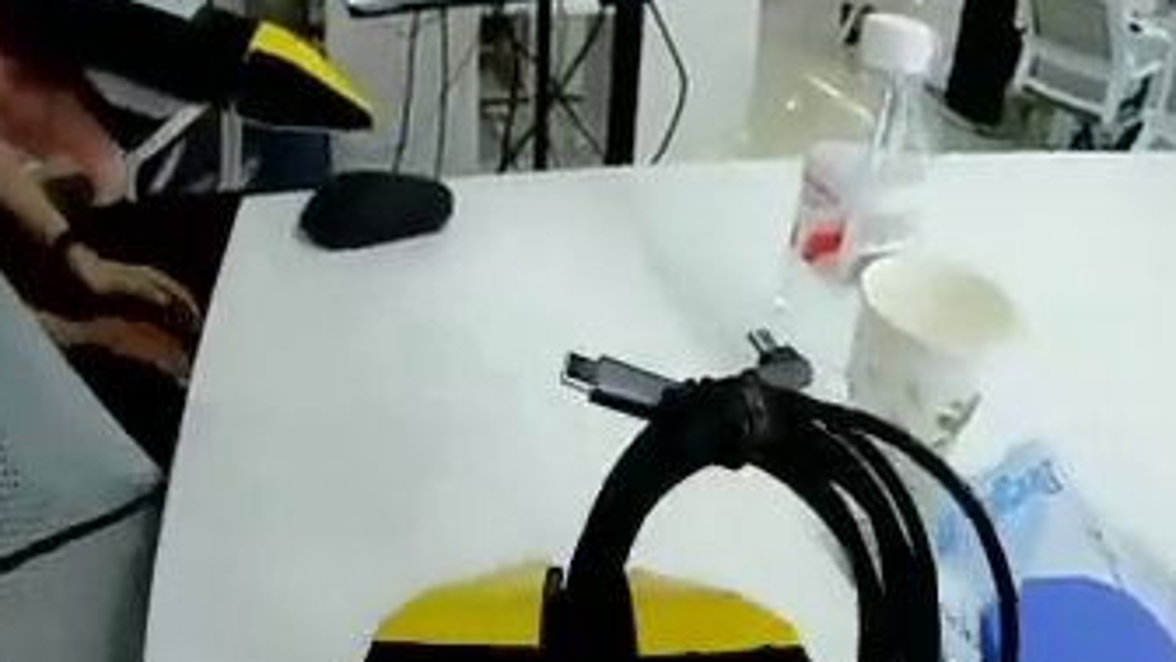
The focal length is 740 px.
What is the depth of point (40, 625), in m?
0.166
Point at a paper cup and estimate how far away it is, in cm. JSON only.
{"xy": [929, 327], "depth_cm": 26.1}
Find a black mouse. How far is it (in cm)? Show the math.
Pixel: (358, 211)
Opposite edges: (302, 211), (449, 211)
Apparent span = 449 - 302 = 147 px
True span ≈ 9.5 cm
Distance from the camera = focal length × true span / apparent span = 740 × 9.5 / 147 = 47.8 cm
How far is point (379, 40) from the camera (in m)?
1.645
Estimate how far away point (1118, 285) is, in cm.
45.8
